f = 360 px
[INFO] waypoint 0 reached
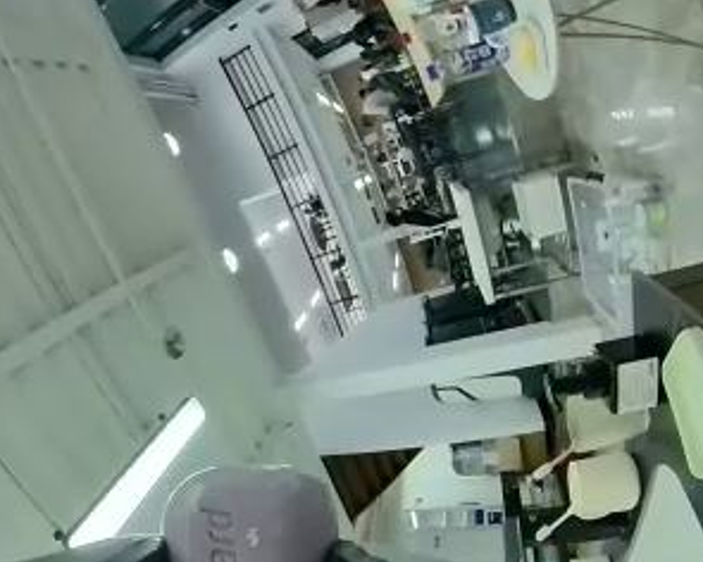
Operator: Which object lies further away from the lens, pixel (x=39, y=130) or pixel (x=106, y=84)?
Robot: Pixel (x=106, y=84)
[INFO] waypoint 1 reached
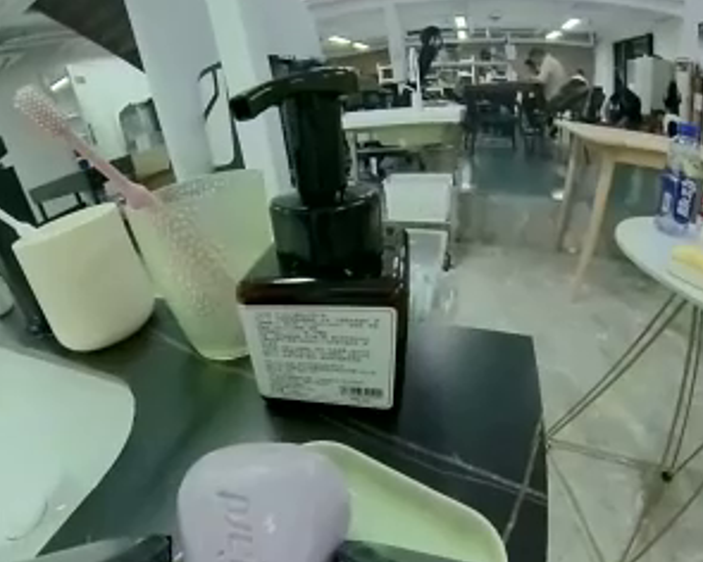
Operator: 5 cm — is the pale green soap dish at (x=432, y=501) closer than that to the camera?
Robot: Nope
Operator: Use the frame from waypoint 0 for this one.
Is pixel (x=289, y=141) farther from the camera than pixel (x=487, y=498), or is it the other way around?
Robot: Pixel (x=289, y=141)
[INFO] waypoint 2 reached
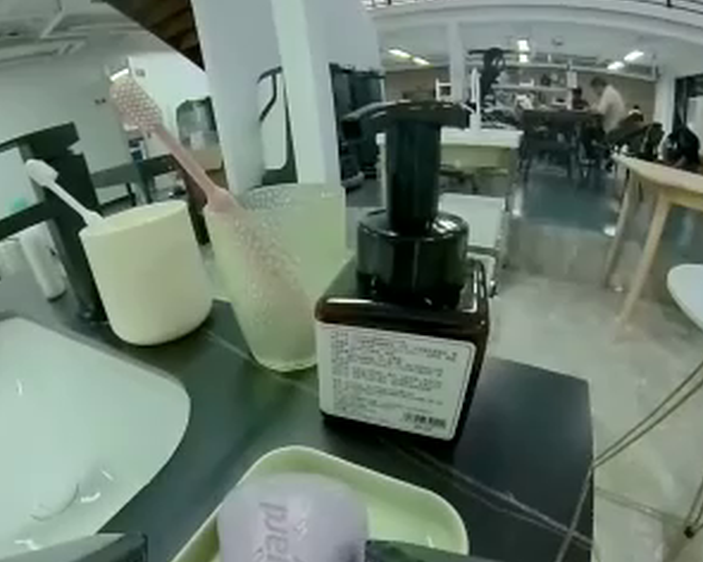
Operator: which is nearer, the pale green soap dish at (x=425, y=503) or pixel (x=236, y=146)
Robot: The pale green soap dish at (x=425, y=503)
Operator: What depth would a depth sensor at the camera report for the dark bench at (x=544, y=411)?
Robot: 18 cm
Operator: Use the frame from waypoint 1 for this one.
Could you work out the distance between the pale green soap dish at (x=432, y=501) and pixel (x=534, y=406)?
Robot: 8 cm
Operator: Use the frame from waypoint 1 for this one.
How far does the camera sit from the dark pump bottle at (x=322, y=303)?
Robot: 14 cm
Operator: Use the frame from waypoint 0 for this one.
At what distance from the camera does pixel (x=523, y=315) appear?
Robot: 318 cm
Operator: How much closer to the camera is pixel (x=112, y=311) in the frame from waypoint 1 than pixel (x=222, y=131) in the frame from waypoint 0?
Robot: 749 cm
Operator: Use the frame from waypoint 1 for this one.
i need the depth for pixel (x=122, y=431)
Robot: 16 cm
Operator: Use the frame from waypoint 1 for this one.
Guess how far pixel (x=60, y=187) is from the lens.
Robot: 228 cm
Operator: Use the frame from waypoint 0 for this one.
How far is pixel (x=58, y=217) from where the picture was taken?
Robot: 174 cm
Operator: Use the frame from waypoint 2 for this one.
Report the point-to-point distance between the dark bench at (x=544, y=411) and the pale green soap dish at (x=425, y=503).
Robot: 9 cm
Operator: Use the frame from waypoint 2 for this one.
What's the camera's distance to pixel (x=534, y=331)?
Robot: 171 cm
